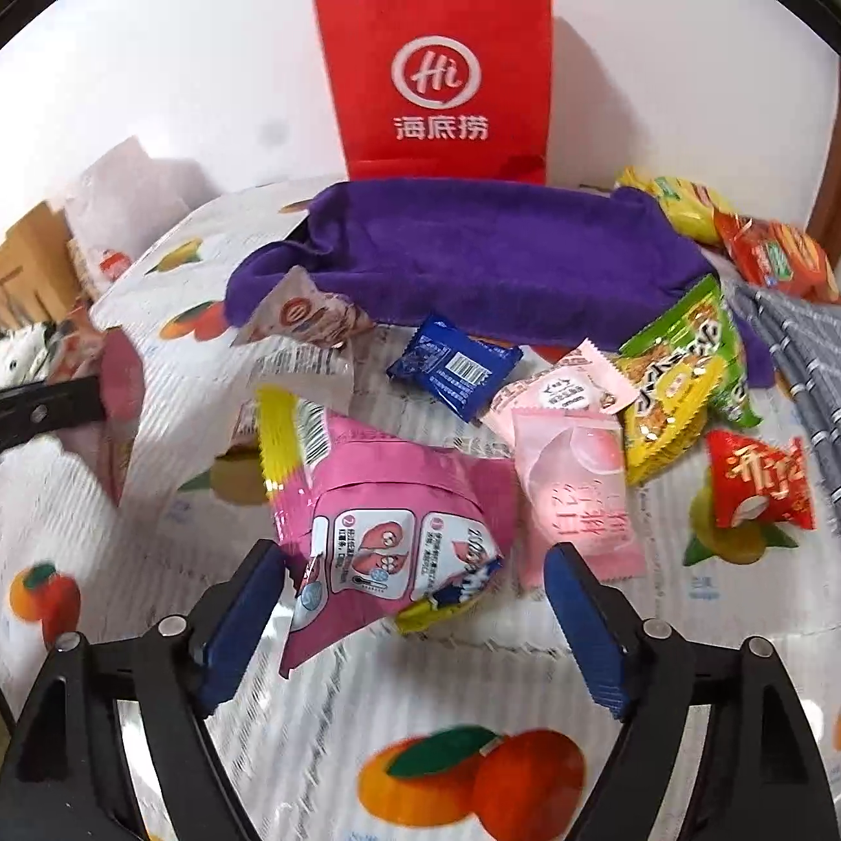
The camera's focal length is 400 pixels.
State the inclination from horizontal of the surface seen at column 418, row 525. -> About 30°
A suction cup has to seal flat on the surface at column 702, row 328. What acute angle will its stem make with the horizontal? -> About 35°
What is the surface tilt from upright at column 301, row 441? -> About 67°
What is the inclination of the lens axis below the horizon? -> About 51°
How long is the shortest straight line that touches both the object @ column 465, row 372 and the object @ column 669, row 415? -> About 0.053 m
